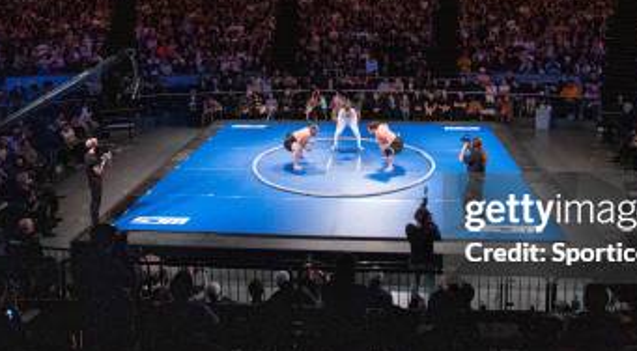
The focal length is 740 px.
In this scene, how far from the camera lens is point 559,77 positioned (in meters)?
23.3

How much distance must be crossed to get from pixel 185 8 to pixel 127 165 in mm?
12940

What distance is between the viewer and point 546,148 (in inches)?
742

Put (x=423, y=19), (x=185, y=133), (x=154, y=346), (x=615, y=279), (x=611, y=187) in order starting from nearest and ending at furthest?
1. (x=154, y=346)
2. (x=615, y=279)
3. (x=611, y=187)
4. (x=185, y=133)
5. (x=423, y=19)

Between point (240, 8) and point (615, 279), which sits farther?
point (240, 8)

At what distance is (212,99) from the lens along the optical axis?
22762 mm

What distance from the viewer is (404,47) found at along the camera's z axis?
1028 inches

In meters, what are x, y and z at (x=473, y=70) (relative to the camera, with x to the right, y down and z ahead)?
(5.28, -3.60, 24.88)

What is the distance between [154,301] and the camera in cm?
761

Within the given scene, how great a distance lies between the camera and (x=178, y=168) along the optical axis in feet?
57.8

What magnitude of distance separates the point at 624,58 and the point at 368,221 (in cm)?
1235

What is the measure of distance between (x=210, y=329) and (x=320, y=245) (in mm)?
6265

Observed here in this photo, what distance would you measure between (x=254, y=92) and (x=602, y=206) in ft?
40.2

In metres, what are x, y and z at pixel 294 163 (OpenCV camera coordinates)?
(-0.56, -0.29, 17.33)

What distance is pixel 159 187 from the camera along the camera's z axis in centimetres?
1623

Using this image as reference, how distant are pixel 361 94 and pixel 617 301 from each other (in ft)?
46.3

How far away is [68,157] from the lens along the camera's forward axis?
689 inches

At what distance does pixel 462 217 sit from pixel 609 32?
12004mm

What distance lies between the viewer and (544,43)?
24.7 meters

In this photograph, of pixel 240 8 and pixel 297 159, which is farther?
pixel 240 8

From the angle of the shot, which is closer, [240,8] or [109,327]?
[109,327]

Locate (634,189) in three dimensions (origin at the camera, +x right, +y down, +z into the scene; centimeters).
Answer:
(557, 24, 1294)

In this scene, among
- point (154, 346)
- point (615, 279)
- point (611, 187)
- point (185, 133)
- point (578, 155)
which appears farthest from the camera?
point (185, 133)
